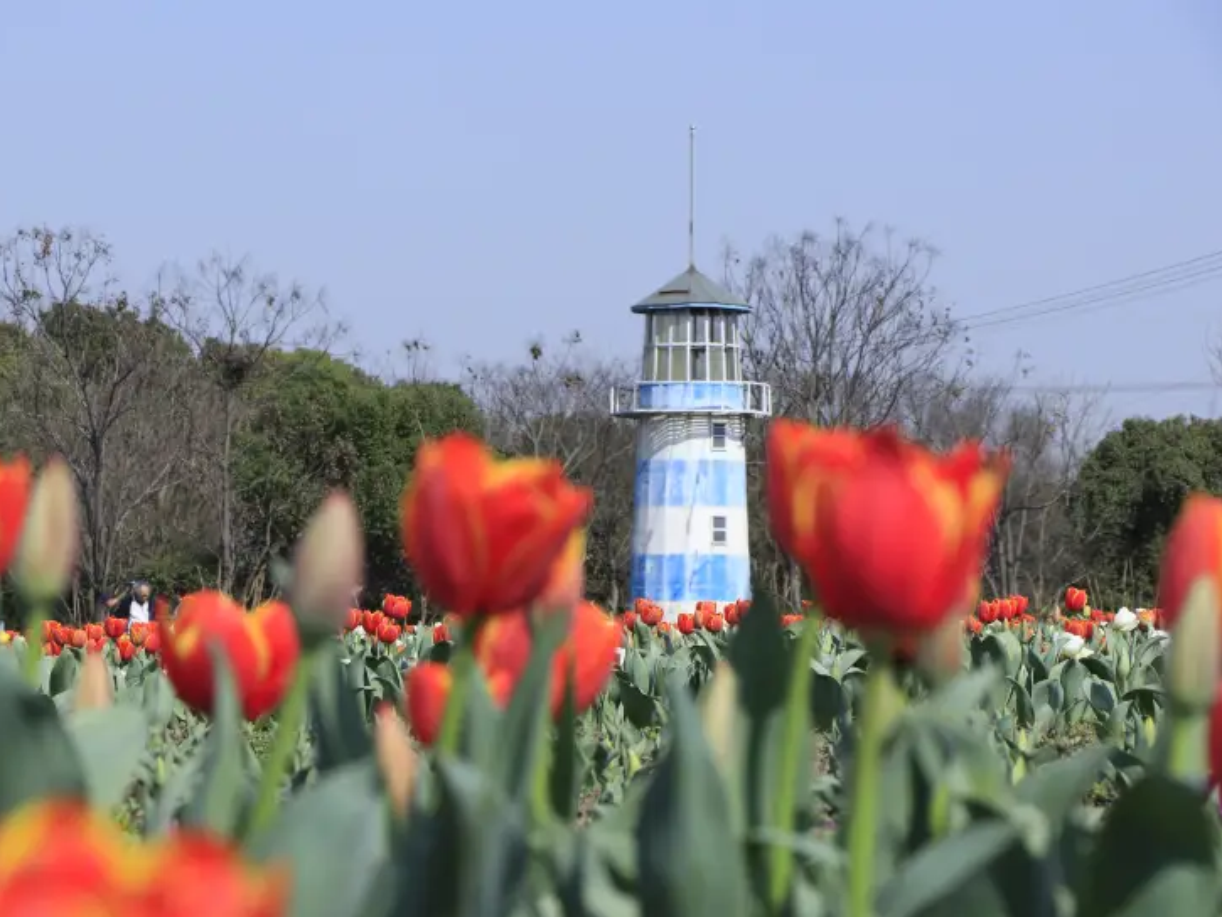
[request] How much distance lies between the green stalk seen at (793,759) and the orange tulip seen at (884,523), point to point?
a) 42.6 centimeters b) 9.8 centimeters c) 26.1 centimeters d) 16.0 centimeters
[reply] d) 16.0 centimeters
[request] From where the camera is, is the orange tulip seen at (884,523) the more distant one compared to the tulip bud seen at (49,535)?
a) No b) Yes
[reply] a) No
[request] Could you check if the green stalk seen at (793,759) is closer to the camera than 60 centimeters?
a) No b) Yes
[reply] a) No
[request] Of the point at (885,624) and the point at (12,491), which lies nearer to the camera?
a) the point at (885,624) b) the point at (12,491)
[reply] a) the point at (885,624)
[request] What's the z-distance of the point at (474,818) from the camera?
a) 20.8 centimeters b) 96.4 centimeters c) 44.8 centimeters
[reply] b) 96.4 centimeters
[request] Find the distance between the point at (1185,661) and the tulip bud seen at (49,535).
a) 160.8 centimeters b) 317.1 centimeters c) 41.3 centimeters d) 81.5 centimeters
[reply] c) 41.3 centimeters
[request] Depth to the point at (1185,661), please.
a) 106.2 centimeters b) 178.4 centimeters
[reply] a) 106.2 centimeters
